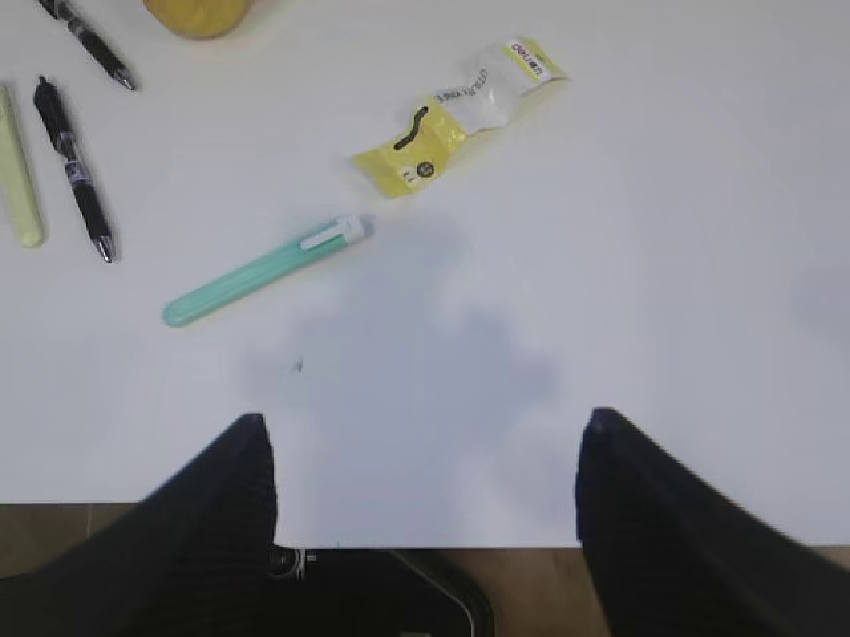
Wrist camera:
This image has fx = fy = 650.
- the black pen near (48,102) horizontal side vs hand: left
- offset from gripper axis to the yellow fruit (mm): 120 left, 58 up
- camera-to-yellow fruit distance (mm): 416
